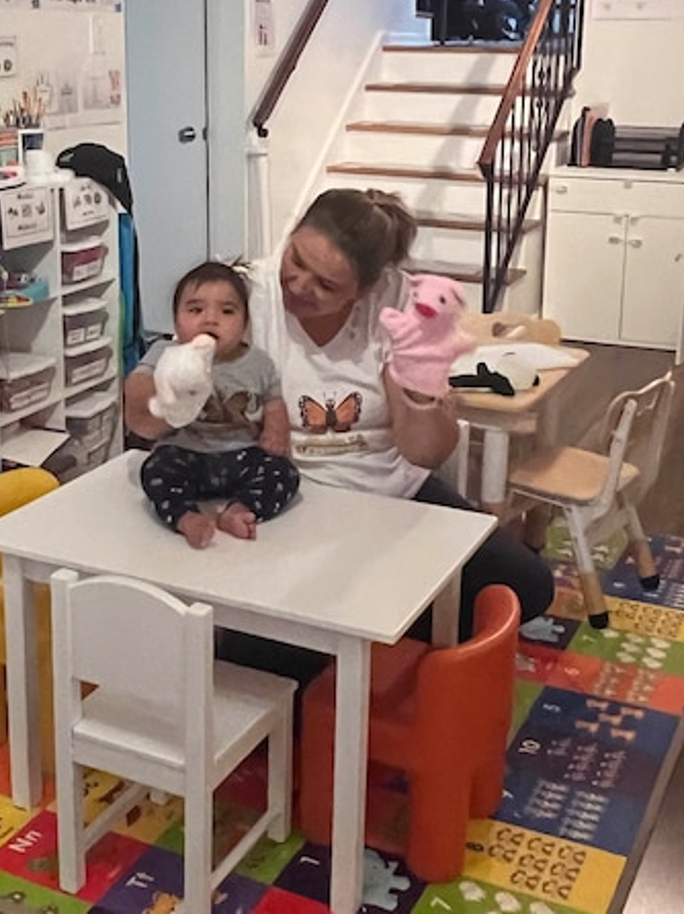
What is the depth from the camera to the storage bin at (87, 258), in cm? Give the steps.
Edges: (83, 239), (83, 282)
True span across the line of sight ≈ 13.3 cm
Span in the image = 282 - 239 = 43 px
Focal length ≈ 1230 px
Distance from the camera = focal length * true span / span in the image = 1230 * 13.3 / 43 = 380.4 cm
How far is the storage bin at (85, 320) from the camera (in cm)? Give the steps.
Edges: (85, 299), (84, 344)
True span across the line of sight ≈ 14.4 cm
Span in the image = sqrt((85 - 84)^2 + (344 - 299)^2) = 45 px
Distance from the camera = focal length * true span / span in the image = 1230 * 14.4 / 45 = 393.6 cm
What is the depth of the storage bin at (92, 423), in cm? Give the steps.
Edges: (91, 394), (91, 447)
True span across the line of sight ≈ 17.2 cm
Span in the image = 447 - 394 = 53 px
Distance from the camera = focal length * true span / span in the image = 1230 * 17.2 / 53 = 399.2 cm
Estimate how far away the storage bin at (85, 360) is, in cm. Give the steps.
Edges: (64, 370), (113, 355)
True span across the line of sight ≈ 16.5 cm
Span in the image = sqrt((113 - 64)^2 + (370 - 355)^2) = 51 px
Distance from the camera = focal length * true span / span in the image = 1230 * 16.5 / 51 = 397.9 cm
